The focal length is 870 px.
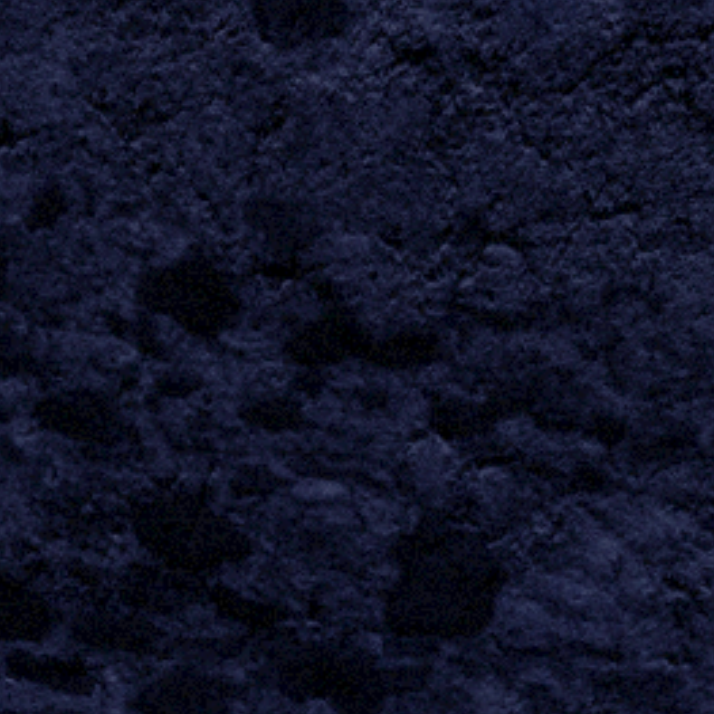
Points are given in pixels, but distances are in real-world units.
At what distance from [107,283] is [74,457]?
0.36 metres

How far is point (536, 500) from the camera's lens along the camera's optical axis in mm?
1583

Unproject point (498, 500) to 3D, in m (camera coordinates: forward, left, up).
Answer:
(1.61, -0.27, -0.28)

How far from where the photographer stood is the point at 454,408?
1.60m

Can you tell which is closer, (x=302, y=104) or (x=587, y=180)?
(x=587, y=180)

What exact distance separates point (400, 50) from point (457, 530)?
33.9 inches

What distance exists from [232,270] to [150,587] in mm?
690

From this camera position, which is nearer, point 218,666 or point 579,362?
point 579,362

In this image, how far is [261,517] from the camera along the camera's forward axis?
1.77 meters

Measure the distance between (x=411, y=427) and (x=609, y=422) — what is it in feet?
1.22

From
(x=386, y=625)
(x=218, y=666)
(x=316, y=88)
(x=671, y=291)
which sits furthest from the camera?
(x=218, y=666)

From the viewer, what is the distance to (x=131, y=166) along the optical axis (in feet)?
5.64

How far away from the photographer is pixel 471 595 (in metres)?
1.66

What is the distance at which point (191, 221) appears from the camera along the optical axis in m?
1.70

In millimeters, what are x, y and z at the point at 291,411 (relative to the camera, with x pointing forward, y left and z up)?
(1706, 109, -110)

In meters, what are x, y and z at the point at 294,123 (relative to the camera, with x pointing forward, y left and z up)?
(1.61, 0.09, 0.40)

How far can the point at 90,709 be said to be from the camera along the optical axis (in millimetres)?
1977

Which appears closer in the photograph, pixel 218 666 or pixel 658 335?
pixel 658 335

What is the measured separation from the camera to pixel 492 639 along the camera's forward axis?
5.44ft

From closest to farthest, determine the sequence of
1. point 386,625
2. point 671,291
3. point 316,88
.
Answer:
point 671,291 → point 316,88 → point 386,625

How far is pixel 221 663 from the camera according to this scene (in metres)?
1.86

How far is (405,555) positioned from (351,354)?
41cm

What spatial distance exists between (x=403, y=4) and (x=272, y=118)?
0.30m
